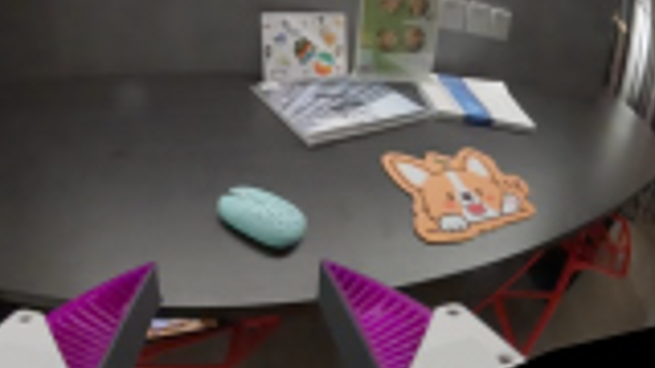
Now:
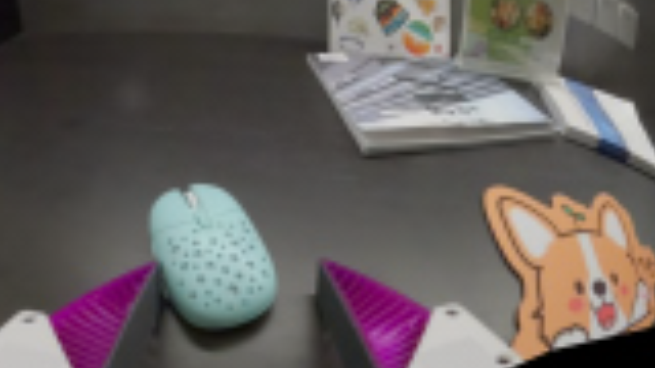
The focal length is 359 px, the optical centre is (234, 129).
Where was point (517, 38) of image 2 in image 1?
[397, 55]
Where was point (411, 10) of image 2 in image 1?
[319, 44]
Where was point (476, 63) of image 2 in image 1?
[368, 75]
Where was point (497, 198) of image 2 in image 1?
[389, 159]
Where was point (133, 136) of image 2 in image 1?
[171, 157]
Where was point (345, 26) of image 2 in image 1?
[274, 62]
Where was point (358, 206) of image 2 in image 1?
[317, 174]
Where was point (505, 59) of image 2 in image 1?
[390, 69]
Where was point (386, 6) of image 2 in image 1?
[302, 44]
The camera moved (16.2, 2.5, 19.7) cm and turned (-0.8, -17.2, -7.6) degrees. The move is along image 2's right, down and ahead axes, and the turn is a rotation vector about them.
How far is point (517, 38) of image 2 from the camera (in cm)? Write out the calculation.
In image 1: (397, 55)
Lens distortion: too large to triangulate
Depth by eye ~ 41.2 cm
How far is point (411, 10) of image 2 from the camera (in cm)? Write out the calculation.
In image 1: (319, 44)
Lens distortion: too large to triangulate
Depth by eye ~ 48.6 cm
